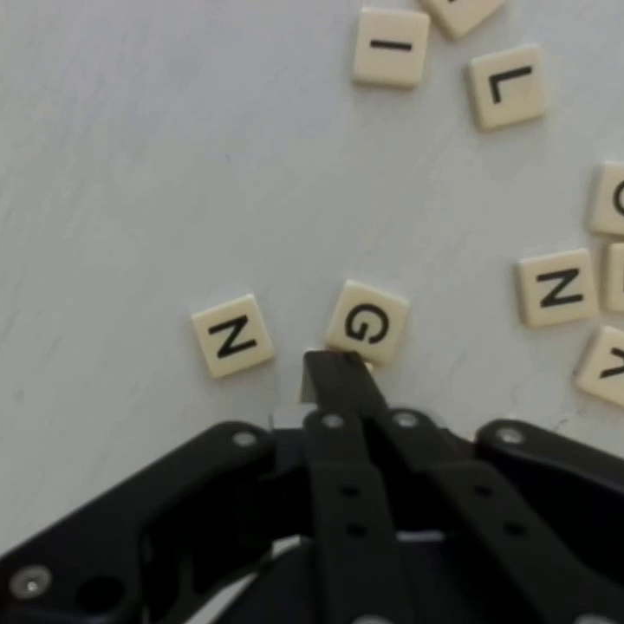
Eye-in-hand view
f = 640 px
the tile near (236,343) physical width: 1.9 cm
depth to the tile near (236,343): 17.7 cm
